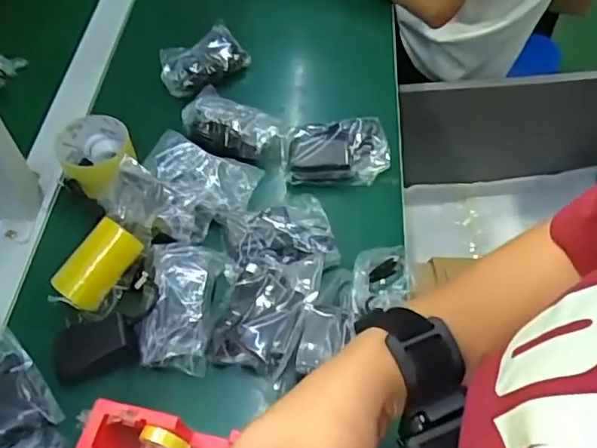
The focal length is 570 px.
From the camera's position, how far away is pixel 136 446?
0.44 meters

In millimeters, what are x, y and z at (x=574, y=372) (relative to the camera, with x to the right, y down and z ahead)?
(96, 52, 201)

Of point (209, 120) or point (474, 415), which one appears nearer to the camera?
point (474, 415)

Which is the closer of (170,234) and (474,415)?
(474,415)

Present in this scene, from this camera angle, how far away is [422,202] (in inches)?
44.91

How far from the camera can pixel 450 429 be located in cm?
29.2

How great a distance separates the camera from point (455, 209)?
3.800ft

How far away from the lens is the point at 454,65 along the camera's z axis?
3.624 ft

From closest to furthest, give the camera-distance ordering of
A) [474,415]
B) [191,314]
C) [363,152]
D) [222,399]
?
1. [474,415]
2. [191,314]
3. [222,399]
4. [363,152]

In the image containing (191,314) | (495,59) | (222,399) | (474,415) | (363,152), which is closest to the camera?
(474,415)

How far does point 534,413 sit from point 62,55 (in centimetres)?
163.6

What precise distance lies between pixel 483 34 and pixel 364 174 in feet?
1.69

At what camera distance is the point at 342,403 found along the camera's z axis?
0.28 meters

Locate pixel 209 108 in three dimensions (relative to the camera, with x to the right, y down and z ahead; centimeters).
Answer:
(-10.9, -14.1, 69.9)

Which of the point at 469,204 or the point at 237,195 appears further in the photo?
the point at 469,204

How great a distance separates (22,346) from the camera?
526 millimetres

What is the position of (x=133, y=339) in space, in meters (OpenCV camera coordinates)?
(-0.157, 0.109, 0.546)

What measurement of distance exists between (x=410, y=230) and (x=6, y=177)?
0.79 metres

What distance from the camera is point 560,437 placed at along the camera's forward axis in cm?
19.7

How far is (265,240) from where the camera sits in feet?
1.94

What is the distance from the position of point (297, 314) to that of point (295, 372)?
5.3cm

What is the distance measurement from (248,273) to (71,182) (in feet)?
0.76

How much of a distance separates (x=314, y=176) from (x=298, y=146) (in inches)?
1.54
